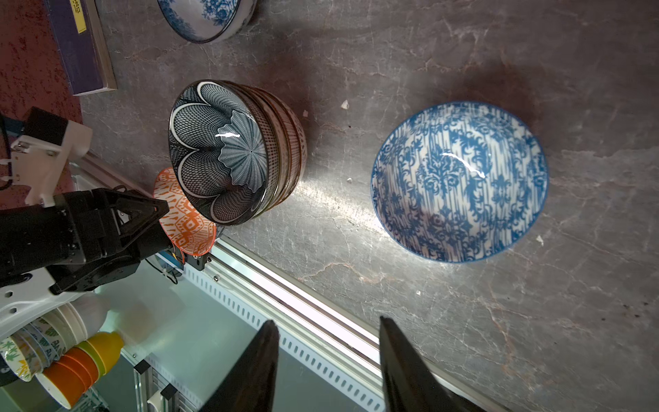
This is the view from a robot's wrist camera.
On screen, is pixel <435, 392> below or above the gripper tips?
Below
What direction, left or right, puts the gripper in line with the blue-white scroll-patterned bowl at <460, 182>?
Right
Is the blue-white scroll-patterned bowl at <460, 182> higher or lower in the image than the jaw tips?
Higher
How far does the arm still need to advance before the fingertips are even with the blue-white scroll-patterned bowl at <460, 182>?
137 millimetres
